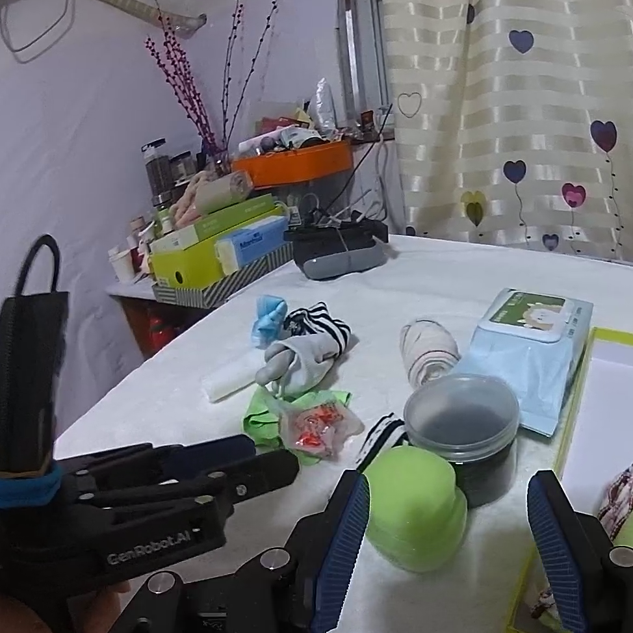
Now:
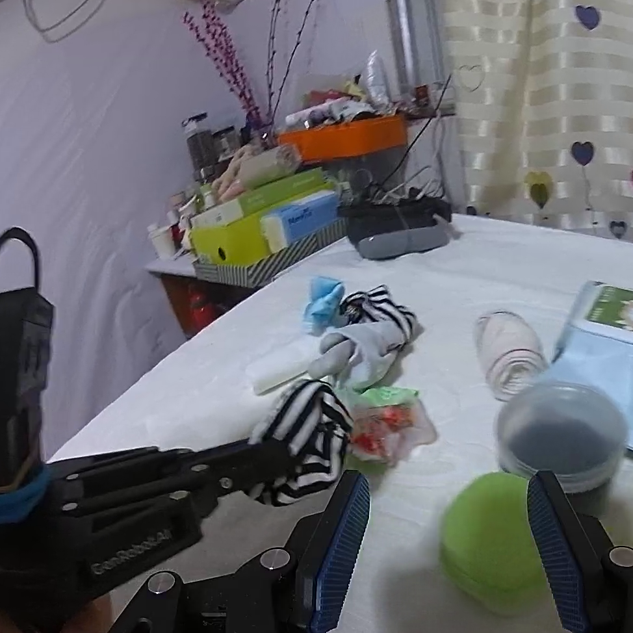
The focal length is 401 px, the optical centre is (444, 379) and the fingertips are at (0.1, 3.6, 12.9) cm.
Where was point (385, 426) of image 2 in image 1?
[322, 423]
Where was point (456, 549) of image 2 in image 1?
[384, 517]
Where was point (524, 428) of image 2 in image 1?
[431, 414]
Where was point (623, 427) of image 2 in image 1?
[516, 409]
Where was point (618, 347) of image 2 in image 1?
[518, 342]
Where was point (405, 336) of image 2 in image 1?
[340, 346]
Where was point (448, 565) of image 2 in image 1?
[374, 531]
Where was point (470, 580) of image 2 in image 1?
[396, 543]
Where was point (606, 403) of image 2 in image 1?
[503, 390]
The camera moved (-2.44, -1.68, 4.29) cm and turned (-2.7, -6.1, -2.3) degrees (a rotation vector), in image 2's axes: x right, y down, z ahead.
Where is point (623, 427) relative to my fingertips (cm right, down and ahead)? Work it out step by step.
In image 1: (516, 409)
Lens distortion: too large to triangulate
Depth by eye ≈ 18.9 cm
Right of the camera ≈ 9.1 cm
Down from the camera ≈ 2.5 cm
Offset = (right, down, depth) − fingertips = (9.1, 2.5, 18.9) − (0.1, 3.6, 12.9) = (9.0, -1.1, 6.0) cm
Is that point where the fingertips would close? no
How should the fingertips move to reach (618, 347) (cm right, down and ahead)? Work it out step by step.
In image 1: (518, 342)
Lens distortion: too large to triangulate
Depth by eye ≈ 23.1 cm
Right of the camera ≈ 10.7 cm
Down from the camera ≈ -2.0 cm
Offset = (right, down, depth) − fingertips = (10.7, -2.0, 23.1) − (0.1, 3.6, 12.9) = (10.6, -5.6, 10.2) cm
Is that point where the fingertips would close? no
